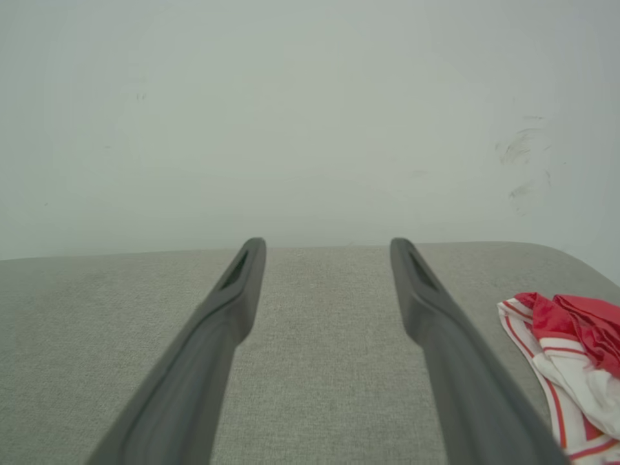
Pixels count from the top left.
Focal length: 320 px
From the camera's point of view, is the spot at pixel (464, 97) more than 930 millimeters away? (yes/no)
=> no
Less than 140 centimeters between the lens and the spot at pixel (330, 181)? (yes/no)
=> yes
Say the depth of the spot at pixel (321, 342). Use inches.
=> 11.8 inches
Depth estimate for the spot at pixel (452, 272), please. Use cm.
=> 39.8 centimeters
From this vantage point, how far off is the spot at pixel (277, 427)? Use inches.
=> 9.0 inches
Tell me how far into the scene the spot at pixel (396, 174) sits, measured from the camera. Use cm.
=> 62.6 centimeters
